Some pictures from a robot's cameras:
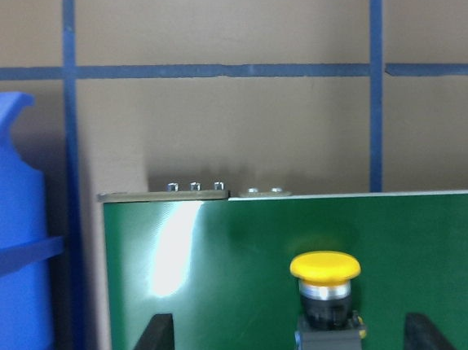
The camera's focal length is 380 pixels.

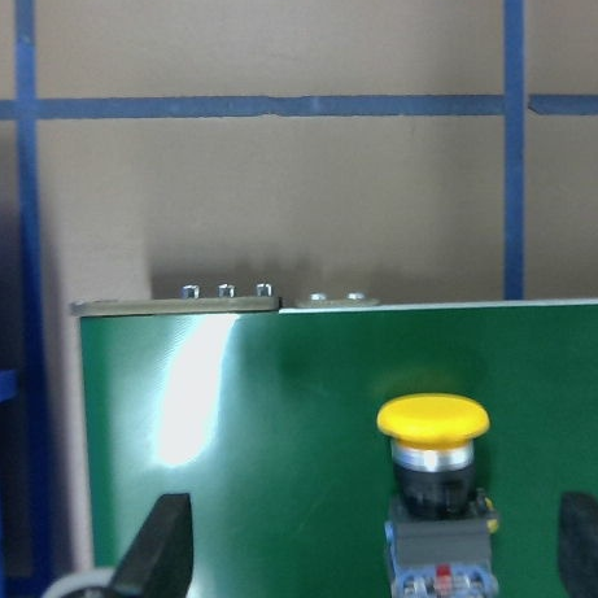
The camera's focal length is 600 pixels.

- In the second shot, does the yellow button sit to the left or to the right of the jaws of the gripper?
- Right.
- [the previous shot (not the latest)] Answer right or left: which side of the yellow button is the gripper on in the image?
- Left.
